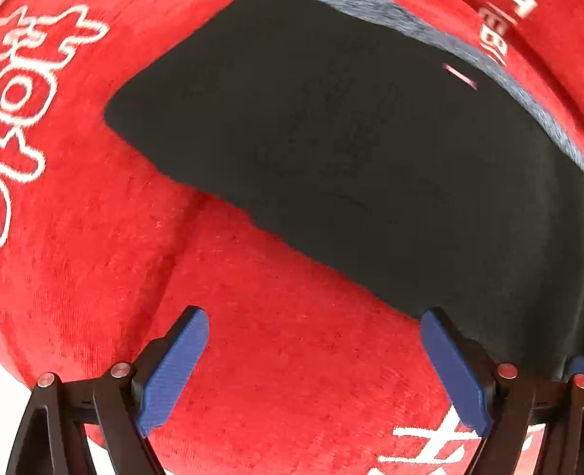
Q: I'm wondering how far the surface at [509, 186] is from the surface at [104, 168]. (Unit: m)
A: 0.236
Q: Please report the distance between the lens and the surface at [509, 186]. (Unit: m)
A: 0.143
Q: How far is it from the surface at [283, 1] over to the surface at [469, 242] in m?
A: 0.187
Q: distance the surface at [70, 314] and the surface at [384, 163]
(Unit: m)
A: 0.191
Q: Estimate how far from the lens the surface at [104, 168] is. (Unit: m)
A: 0.133
